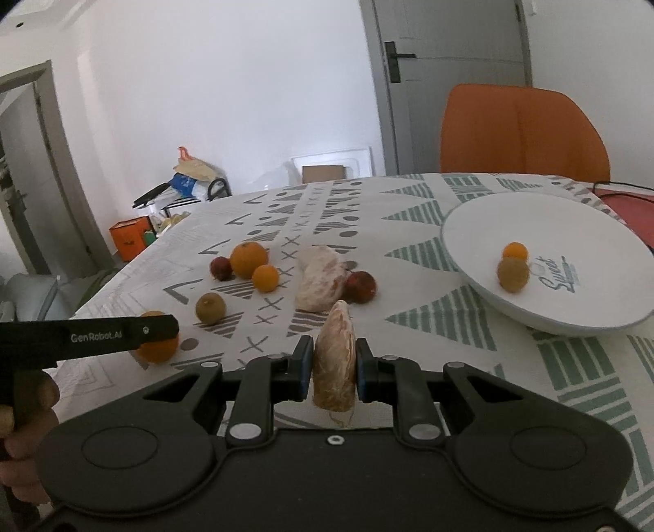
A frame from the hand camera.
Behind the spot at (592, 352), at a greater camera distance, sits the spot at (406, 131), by 137 centimeters.
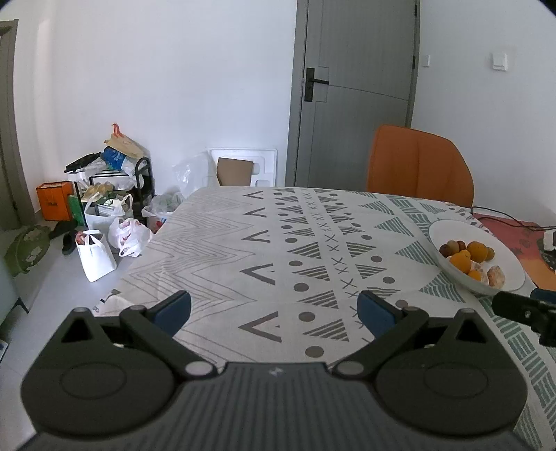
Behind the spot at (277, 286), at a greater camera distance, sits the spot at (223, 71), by 113 centimeters.
